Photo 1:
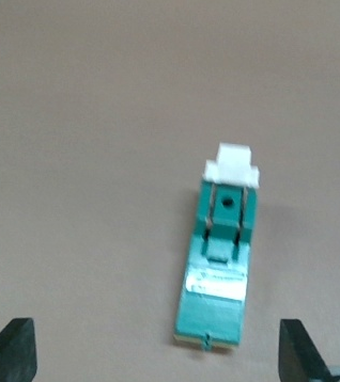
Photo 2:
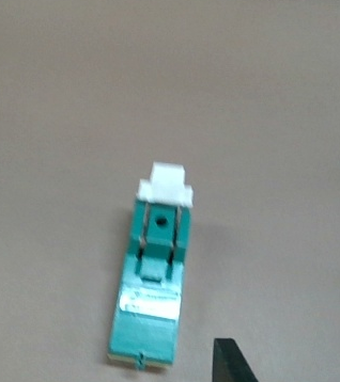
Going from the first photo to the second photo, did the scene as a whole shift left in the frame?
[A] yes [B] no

A

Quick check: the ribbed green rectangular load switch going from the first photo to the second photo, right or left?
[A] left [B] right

A

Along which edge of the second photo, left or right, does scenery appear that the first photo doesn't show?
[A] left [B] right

B

